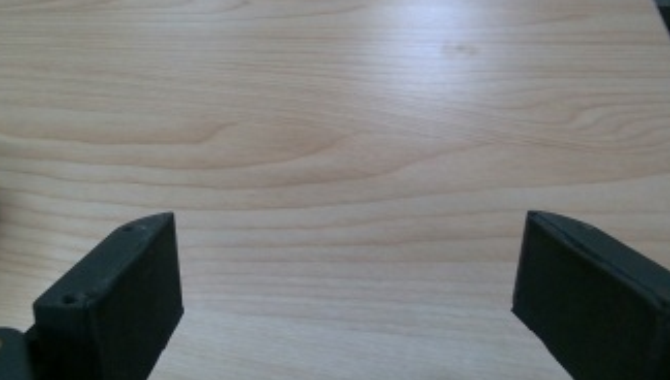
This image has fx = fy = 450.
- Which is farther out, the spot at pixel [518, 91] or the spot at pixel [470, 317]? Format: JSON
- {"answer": "spot at pixel [518, 91]"}
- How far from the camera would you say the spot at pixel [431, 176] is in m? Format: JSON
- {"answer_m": 0.179}
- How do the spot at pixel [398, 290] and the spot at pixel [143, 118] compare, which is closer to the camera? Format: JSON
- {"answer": "spot at pixel [398, 290]"}
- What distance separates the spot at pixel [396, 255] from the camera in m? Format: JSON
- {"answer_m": 0.159}
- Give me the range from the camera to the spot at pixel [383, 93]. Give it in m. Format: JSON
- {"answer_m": 0.207}
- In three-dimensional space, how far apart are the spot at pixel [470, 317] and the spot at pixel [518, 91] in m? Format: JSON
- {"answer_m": 0.111}
